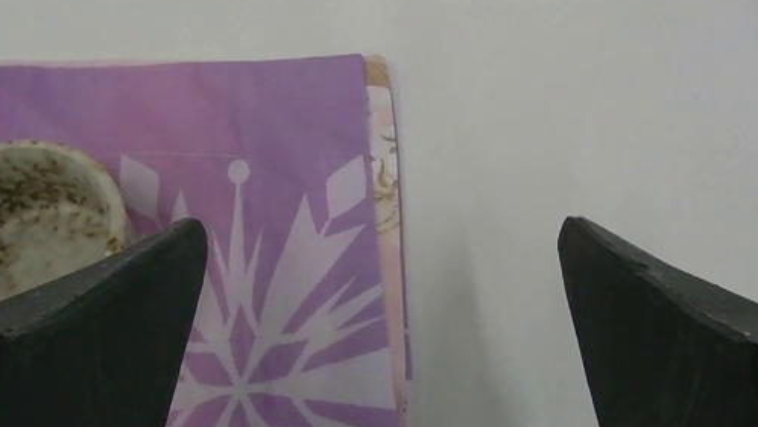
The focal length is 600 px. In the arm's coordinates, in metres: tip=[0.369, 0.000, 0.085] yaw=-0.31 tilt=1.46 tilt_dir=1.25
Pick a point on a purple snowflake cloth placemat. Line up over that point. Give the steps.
Purple snowflake cloth placemat: at (281, 426)
Spot straight below the gripper: (374, 319)
Offset right in the picture ≈ -0.028 m
Offset up in the picture ≈ -0.034 m
Picture right, in the arm's axes = (cos(yaw), sin(yaw)) = (cos(-0.31), sin(-0.31)) = (0.952, -0.305)
Picture up, in the arm's axes = (-sin(yaw), cos(yaw)) = (0.305, 0.952)
Move = offset right × picture right + offset up × picture up = -0.028 × (0.952, -0.305) + (-0.034) × (0.305, 0.952) = (-0.037, -0.024) m
New position = tip + move = (0.369, 0.000) + (-0.037, -0.024) = (0.332, -0.024) m
Distance to move = √((-0.037)² + (-0.024)²) = 0.044 m
Lined up to begin with (within 0.02 m)? 0.044 ≥ 0.02, so no
